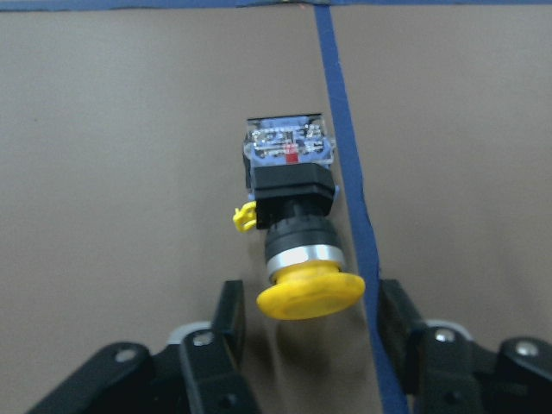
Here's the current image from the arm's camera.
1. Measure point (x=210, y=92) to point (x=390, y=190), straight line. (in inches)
4.0 inches.
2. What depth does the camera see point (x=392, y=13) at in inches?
9.5 inches.
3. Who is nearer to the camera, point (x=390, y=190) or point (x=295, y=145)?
Point (x=295, y=145).
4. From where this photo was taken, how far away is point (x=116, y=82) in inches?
8.1 inches.
